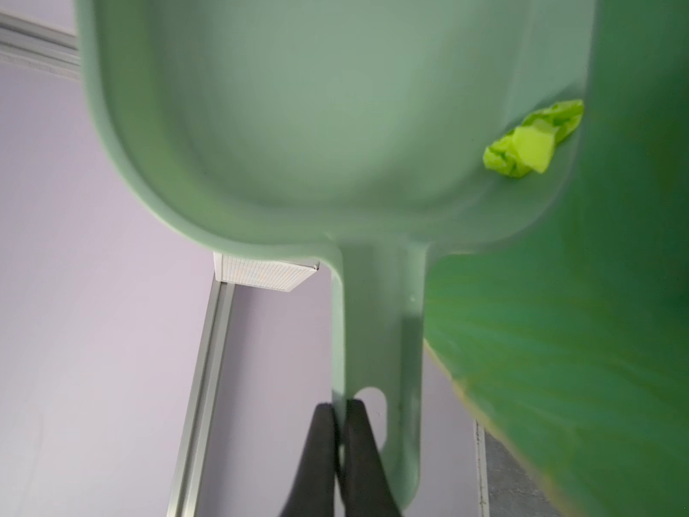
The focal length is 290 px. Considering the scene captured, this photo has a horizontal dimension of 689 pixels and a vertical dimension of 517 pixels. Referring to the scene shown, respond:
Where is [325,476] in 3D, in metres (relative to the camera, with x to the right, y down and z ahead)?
(-0.004, 0.047, 0.067)

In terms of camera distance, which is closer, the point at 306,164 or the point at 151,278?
the point at 306,164

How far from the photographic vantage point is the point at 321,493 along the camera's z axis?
6.3cm

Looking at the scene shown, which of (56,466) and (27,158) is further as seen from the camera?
(27,158)

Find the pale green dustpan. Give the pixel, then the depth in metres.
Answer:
[318,113], 0.090 metres

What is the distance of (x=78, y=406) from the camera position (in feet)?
1.109

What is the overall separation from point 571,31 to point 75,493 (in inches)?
21.53

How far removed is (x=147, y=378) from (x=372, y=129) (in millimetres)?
418

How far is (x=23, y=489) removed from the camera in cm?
30.9

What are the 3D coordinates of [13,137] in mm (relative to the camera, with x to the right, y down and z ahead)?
(-445, -152, 370)

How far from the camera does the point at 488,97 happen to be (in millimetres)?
110

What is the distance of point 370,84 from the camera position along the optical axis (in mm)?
94

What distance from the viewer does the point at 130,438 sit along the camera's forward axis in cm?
34.7

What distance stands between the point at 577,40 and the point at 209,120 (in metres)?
0.120

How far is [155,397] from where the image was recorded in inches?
14.30

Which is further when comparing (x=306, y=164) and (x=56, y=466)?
(x=56, y=466)

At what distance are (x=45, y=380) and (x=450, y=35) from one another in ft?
1.642

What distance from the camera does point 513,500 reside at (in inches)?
14.38
